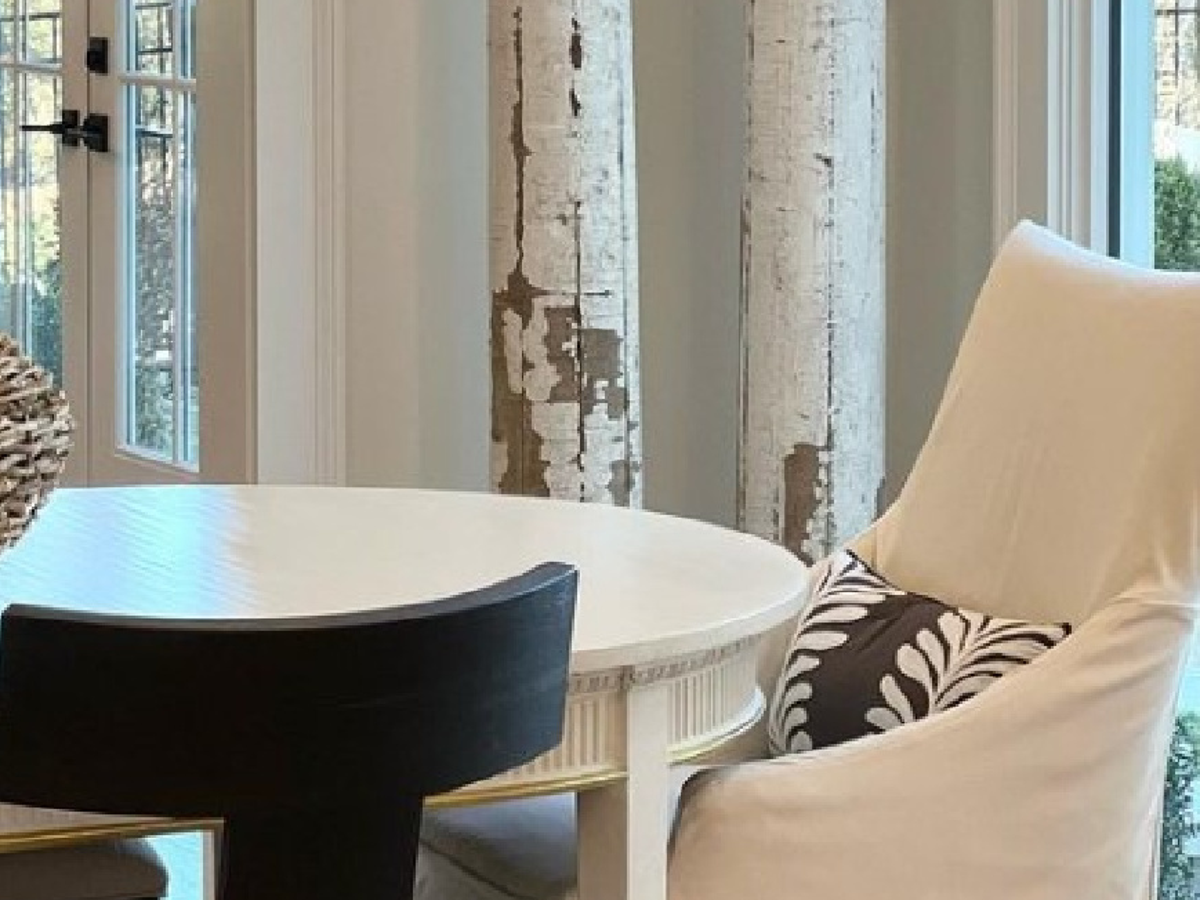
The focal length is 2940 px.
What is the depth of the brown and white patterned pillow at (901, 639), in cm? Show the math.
Edges: (793, 635), (1069, 635)
True size ≈ 24.1 cm
Size in pixels = 1069 - 793 = 276 px
Distance = focal length × true size / size in pixels = 2940 × 24.1 / 276 = 256.7 cm
